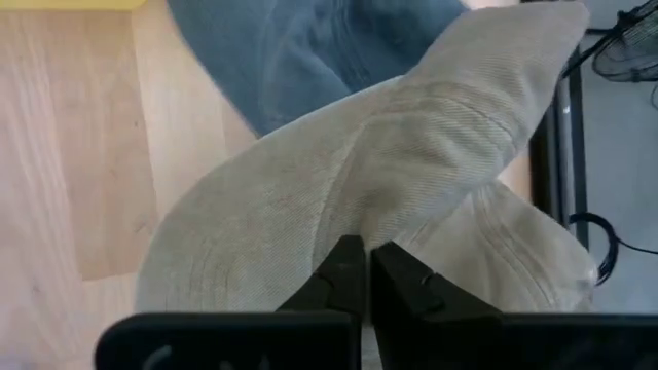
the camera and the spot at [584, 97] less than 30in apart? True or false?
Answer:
false
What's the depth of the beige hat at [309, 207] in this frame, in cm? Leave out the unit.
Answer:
12.2
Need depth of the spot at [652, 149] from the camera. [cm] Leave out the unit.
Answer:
151.5
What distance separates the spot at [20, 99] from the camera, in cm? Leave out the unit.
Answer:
19.2
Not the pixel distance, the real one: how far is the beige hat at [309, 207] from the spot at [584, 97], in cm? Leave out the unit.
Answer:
172.8
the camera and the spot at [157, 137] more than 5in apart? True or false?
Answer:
true
